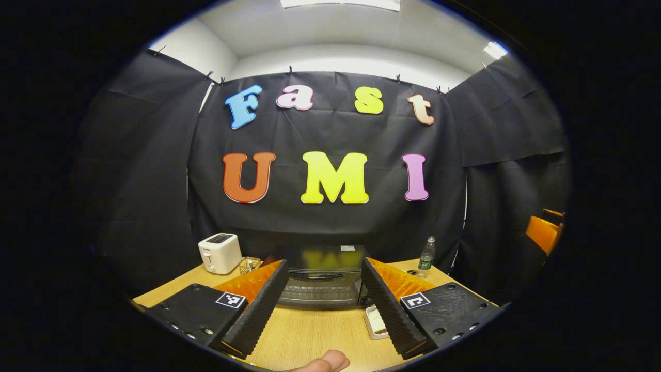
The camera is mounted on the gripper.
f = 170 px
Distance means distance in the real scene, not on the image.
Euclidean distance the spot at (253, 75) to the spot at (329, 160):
98.7 cm
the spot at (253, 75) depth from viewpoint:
85.8 cm
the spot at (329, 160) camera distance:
84.2 cm
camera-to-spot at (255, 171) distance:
80.3 cm
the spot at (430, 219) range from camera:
79.3 cm
